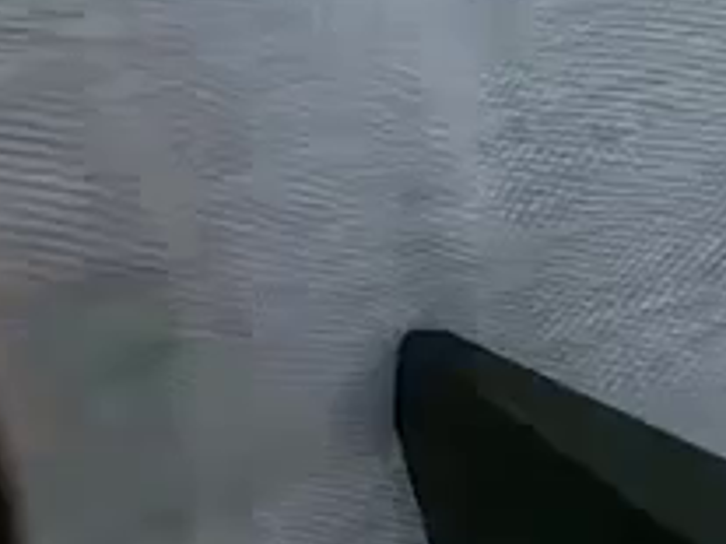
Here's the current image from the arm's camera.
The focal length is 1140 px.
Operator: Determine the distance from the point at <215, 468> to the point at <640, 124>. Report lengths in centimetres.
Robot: approx 5.4 centimetres
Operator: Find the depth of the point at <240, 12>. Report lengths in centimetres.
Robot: Approximately 10.8 centimetres.
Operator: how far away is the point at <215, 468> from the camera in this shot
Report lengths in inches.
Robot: About 4.4 inches from the camera.
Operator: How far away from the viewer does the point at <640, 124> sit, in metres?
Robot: That's 0.122 metres.
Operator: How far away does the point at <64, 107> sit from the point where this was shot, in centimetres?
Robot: It's roughly 10.1 centimetres from the lens.
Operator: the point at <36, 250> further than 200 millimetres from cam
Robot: no
